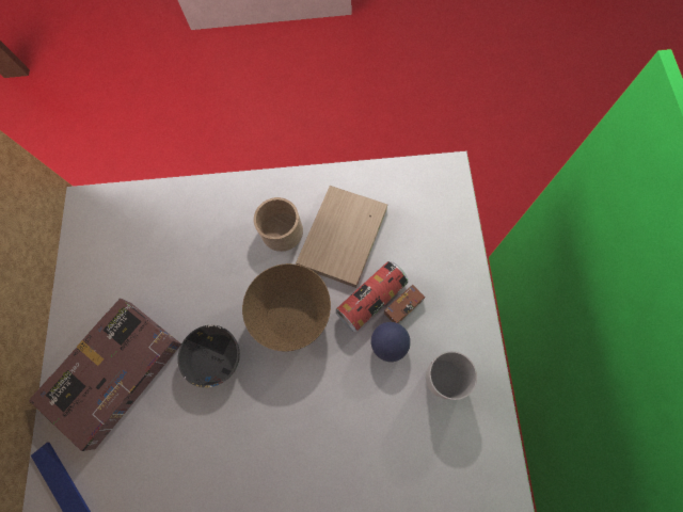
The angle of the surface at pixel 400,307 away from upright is 90 deg.
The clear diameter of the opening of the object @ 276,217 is 7.3 centimetres.
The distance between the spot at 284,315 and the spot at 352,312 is 13.2 centimetres.
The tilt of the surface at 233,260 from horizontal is 0 deg.
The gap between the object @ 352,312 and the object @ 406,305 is 0.6 centimetres.
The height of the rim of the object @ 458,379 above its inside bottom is 8.2 centimetres.
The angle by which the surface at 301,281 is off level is 63 deg.
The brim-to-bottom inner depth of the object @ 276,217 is 6.3 centimetres.
